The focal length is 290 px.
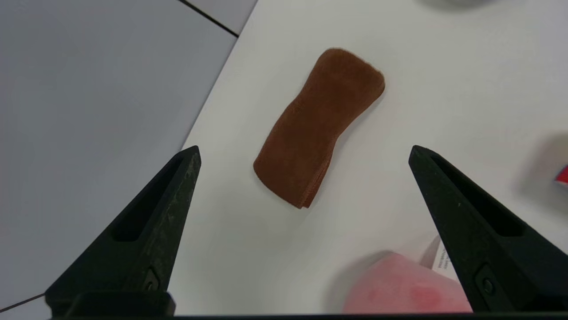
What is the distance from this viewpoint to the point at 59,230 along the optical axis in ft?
1.097

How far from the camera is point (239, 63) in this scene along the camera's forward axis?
0.384m

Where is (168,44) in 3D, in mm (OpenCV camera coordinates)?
(-120, -123, 298)

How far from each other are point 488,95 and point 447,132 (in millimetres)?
47

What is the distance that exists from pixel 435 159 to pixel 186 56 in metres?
0.299

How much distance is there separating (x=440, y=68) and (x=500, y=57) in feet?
0.159

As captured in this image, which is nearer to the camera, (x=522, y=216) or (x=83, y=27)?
(x=83, y=27)

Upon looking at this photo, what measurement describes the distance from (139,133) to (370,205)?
28.1 cm

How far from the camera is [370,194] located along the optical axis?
31.1 cm

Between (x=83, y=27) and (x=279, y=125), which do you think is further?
(x=279, y=125)

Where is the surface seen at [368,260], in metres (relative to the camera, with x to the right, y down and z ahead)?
(0.093, 0.108, 0.313)

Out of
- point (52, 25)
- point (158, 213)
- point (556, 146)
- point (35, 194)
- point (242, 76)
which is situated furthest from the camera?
point (242, 76)

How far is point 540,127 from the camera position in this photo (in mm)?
246

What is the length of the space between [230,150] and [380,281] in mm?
243

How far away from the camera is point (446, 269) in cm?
27.8

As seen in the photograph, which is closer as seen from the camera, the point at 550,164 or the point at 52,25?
the point at 52,25

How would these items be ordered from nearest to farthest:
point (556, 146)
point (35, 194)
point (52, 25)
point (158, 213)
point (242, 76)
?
point (158, 213) < point (52, 25) < point (556, 146) < point (35, 194) < point (242, 76)

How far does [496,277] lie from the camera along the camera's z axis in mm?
74

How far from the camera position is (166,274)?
85 mm

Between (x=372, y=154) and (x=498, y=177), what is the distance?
0.378 ft

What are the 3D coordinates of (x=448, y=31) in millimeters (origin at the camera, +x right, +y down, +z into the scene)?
(161, -127, 276)

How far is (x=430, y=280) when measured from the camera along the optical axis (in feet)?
0.806

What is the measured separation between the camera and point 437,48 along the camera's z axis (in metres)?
0.281
